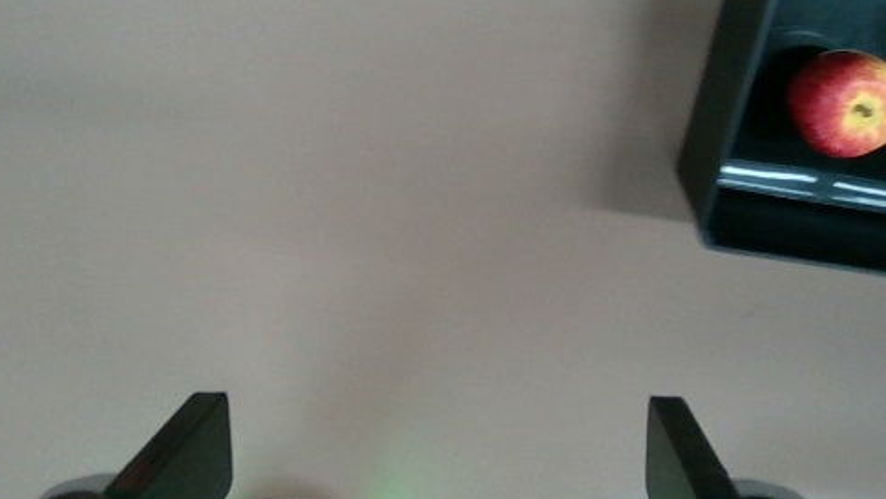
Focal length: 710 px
Operator: what's the in-plane offset to the apple from the tool tip's line
Robot: Move 25.3 cm to the right and 7.5 cm up to align with the apple.
Operator: How far in front of the tool tip does the box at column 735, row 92 sit along the gripper's axis, ignoring sideways offset?
Robot: Looks like 29.1 cm.
Operator: how far ahead of the gripper tips is the apple along its axis
Robot: Roughly 31.2 cm ahead of the tips.
Operator: How much should the hand move in the plane perpendicular to the gripper's axis to point right at the box?
Robot: Move 16.9 cm to the right and 8.3 cm up.
